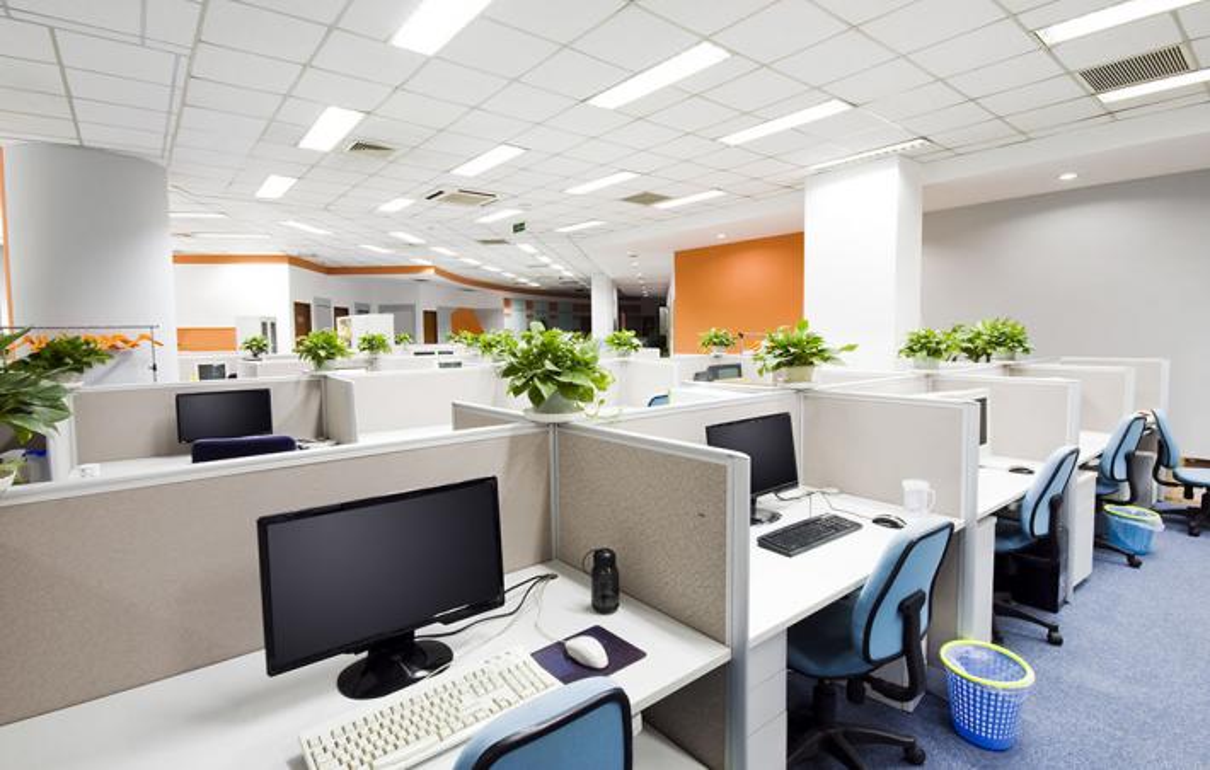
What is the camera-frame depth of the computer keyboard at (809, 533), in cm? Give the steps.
Edge pixels: (765, 550), (850, 519)
Real size across the view: about 29.3 cm
Size in the image = sqrt((850 - 765)^2 + (550 - 519)^2) = 90 px
Focal length: about 590 px
Distance = focal length * real size / size in the image = 590 * 29.3 / 90 = 192.1 cm
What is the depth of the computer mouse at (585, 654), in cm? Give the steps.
Edge pixels: (566, 639), (604, 669)
Real size across the view: about 9.6 cm
Size in the image = sqrt((604 - 566)^2 + (669 - 639)^2) = 48 px
Distance = focal length * real size / size in the image = 590 * 9.6 / 48 = 118.0 cm
